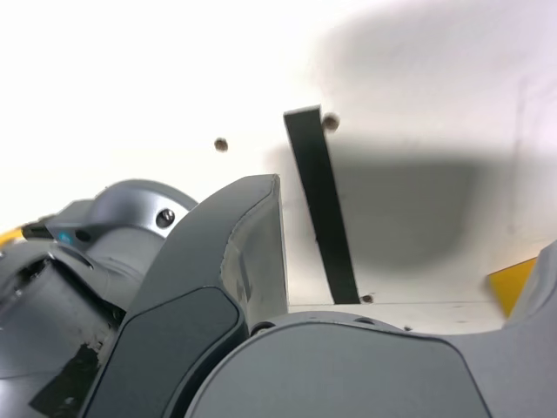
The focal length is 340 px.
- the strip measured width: 2 centimetres
